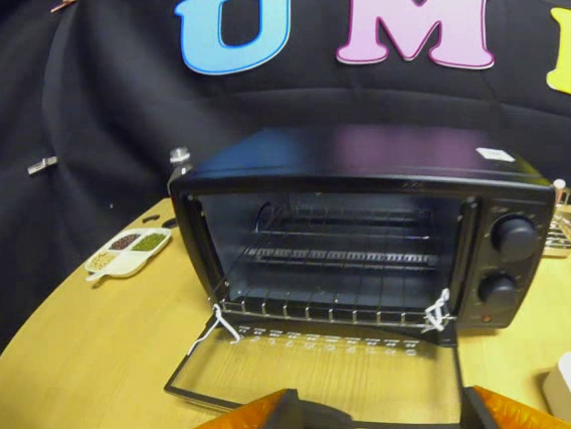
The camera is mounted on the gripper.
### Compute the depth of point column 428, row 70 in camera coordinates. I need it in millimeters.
621 millimeters.

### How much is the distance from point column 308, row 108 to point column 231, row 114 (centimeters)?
19.1 centimeters.

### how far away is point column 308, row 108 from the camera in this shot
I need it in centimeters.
73.8 centimeters.

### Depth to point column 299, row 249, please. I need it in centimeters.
44.5 centimeters.

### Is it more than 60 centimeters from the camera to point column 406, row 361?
No.

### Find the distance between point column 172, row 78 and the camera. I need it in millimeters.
764 millimeters.

